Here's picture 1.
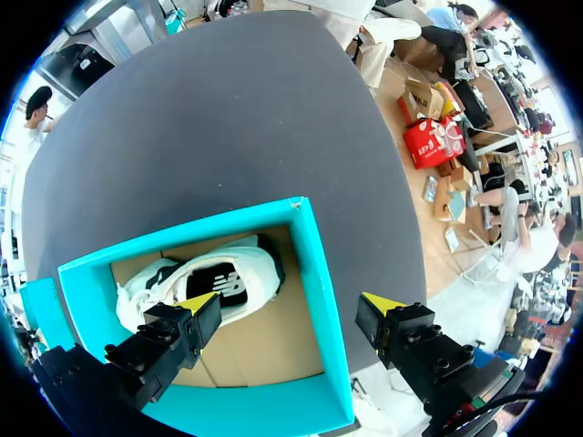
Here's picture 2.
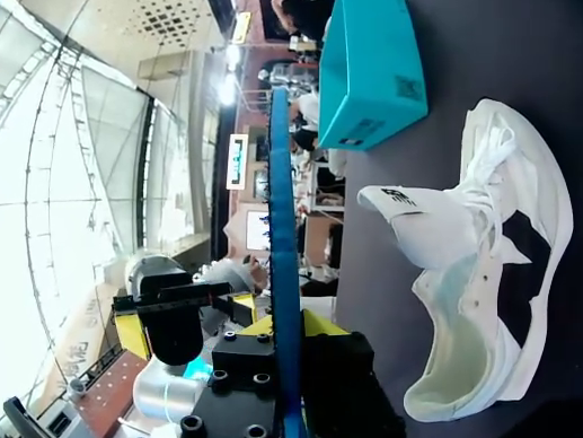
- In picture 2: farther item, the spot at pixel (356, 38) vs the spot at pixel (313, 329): The spot at pixel (356, 38).
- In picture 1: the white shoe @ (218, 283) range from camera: 22.7cm.
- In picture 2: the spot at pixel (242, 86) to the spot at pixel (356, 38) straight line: 652.8cm.
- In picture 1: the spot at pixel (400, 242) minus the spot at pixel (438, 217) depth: -81.0cm.
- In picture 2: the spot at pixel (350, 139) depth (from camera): 54.9cm.
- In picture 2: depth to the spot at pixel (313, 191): 264.1cm.
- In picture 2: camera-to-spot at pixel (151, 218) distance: 543.2cm.
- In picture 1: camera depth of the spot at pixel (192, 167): 27.6cm.
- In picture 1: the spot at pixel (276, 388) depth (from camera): 25.0cm.
